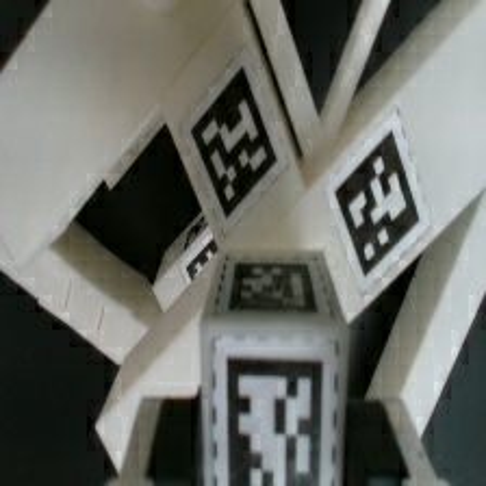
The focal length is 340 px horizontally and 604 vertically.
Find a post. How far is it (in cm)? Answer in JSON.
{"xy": [272, 359], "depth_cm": 7.0}
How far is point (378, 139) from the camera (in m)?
0.110
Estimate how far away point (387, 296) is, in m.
0.221
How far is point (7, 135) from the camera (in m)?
0.108
